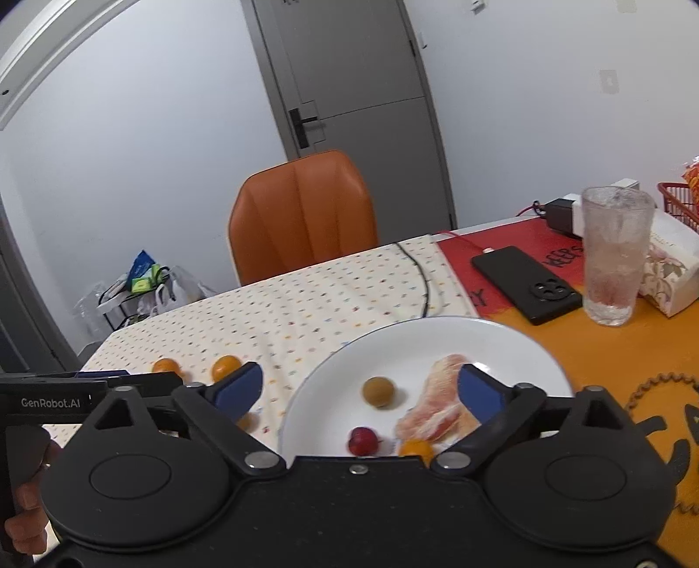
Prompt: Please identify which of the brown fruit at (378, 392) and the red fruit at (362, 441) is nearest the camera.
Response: The red fruit

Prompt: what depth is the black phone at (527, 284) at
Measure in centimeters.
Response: 34.6 centimeters

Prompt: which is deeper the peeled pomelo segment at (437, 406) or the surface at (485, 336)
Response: The surface at (485, 336)

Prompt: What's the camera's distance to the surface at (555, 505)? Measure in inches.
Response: 1.5 inches

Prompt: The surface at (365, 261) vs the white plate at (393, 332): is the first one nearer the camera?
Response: No

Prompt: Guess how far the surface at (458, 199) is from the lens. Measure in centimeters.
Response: 183.2 centimeters

